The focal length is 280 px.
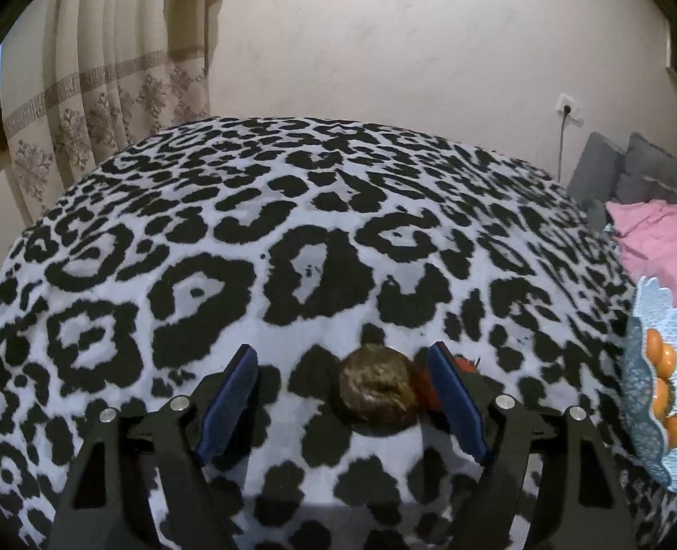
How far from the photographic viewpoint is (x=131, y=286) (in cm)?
14.5

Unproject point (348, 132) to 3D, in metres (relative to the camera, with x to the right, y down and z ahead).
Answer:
(0.013, -0.188, 0.329)

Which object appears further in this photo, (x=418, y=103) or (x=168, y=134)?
(x=418, y=103)

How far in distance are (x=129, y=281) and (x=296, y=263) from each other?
0.384 feet

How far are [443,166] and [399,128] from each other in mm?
108

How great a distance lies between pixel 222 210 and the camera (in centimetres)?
19.6

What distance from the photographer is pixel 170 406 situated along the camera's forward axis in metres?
0.067

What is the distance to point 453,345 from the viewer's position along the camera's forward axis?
0.479 feet

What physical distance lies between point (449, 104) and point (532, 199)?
0.799 metres

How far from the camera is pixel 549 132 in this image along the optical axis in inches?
31.78

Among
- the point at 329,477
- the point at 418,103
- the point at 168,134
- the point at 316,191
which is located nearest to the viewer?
the point at 329,477

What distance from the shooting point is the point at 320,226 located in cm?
19.1

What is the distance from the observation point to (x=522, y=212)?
0.254 meters

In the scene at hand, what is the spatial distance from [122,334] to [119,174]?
8.96 inches

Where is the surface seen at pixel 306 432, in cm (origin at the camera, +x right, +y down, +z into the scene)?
(-1.5, 7.1, 11.0)

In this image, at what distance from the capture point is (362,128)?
0.342m

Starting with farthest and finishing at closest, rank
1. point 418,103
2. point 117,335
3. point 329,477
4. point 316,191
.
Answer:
point 418,103, point 316,191, point 117,335, point 329,477

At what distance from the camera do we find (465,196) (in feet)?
0.830

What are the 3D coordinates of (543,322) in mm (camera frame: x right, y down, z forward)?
(149, 35, 158)

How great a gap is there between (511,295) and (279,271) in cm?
16.1

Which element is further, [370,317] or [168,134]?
[168,134]

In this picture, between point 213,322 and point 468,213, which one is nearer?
point 213,322

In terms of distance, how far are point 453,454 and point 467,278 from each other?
11.7 cm
